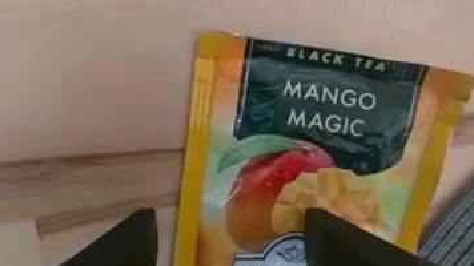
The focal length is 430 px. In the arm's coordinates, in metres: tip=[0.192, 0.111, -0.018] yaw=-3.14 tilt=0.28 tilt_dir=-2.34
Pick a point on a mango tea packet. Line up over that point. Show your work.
Mango tea packet: pixel (309, 178)
Spot straight below the gripper: (232, 230)
Offset right in the picture ≈ 0.018 m
Offset up in the picture ≈ 0.013 m
Picture right, in the arm's axes = (cos(yaw), sin(yaw)) = (cos(-3.14), sin(-3.14)) = (-1.000, -0.002)
Picture up, in the arm's axes = (-sin(yaw), cos(yaw)) = (0.002, -1.000)
Move = offset right × picture right + offset up × picture up = 0.018 × (-1.000, -0.002) + 0.013 × (0.002, -1.000) = (-0.018, -0.013) m
New position = tip + move = (0.192, 0.111) + (-0.018, -0.013) = (0.174, 0.098) m
Distance to move = √((-0.018)² + (-0.013)²) = 0.022 m
Lined up before the move (within 0.02 m)? 0.022 ≥ 0.02, so no
